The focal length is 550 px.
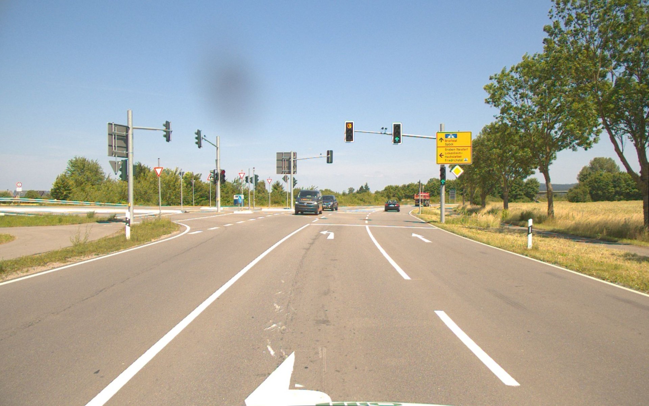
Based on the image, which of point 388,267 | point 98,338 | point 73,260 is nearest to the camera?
point 98,338

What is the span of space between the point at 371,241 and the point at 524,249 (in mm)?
5036

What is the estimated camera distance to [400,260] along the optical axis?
13772 millimetres

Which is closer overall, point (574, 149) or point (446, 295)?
point (446, 295)

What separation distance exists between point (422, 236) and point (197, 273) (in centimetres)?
1317

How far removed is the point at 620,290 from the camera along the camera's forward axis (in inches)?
383

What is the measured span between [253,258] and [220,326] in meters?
7.10

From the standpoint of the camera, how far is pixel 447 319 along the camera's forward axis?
7030 mm

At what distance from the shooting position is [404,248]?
16630 millimetres

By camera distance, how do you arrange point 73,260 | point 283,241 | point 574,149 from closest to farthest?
point 73,260 < point 283,241 < point 574,149

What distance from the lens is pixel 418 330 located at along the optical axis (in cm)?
646

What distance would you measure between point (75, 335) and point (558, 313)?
246 inches

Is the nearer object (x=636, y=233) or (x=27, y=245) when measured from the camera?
(x=27, y=245)

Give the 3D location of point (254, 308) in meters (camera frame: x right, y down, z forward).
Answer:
(-1.05, 1.44, 7.55)

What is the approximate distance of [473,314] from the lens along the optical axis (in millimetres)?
7402

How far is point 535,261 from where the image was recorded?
46.9 ft

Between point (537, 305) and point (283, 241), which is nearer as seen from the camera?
point (537, 305)

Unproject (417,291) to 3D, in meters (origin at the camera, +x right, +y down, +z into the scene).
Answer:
(1.45, 1.45, 9.01)

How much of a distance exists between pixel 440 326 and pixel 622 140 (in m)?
24.1

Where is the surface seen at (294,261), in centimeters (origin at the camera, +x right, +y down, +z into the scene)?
(-84, 140, 1293)

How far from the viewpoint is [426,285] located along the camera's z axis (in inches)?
382

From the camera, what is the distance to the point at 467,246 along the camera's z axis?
18.2 m

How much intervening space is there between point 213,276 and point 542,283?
6326 millimetres
